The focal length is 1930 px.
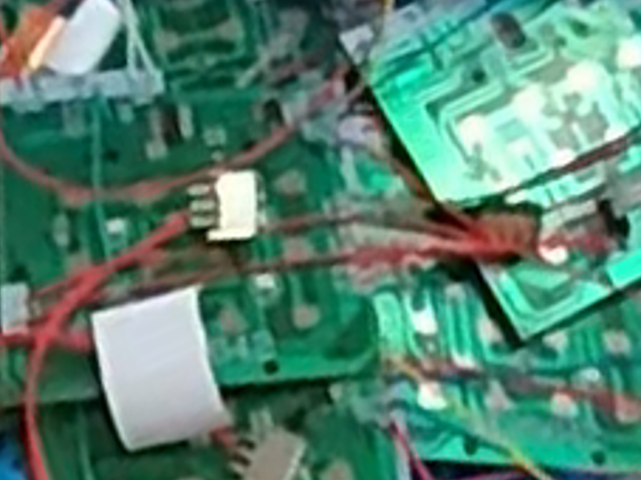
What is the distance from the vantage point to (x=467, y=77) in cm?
41.0

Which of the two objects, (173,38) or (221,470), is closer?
(221,470)

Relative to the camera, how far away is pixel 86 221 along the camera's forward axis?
38.8 centimetres

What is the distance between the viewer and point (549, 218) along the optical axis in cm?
40.1

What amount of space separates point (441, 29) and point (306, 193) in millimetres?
49

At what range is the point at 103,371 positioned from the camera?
37.1 cm

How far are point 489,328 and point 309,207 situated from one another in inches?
1.76

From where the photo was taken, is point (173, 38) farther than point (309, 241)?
Yes

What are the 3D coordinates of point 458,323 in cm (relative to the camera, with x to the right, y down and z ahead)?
(2.8, 1.7, 39.3)

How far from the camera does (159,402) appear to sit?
370mm

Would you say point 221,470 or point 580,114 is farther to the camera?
point 580,114

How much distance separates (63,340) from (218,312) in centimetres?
3.0

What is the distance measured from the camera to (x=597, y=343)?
1.327 feet

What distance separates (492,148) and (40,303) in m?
0.100

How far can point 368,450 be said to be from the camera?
1.234 feet

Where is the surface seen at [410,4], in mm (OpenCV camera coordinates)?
(19, -51, 414)

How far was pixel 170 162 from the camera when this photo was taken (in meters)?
0.395

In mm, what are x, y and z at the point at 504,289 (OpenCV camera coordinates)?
(37, 10, 395)

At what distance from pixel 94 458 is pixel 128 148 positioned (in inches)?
2.53

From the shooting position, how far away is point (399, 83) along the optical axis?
0.403 metres

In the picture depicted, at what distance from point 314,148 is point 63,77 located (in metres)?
0.057
